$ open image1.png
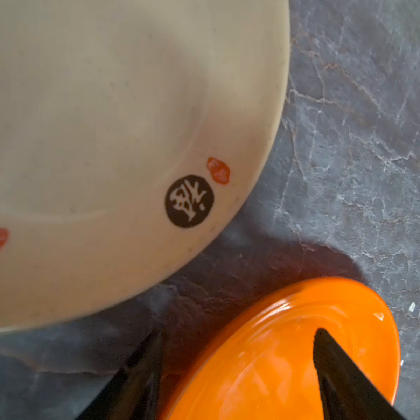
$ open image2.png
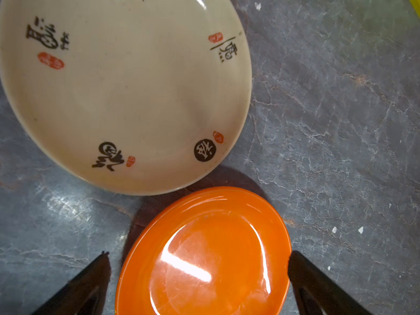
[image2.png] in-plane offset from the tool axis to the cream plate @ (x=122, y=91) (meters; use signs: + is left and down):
0.051, -0.071
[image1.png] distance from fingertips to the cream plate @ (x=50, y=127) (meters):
0.094
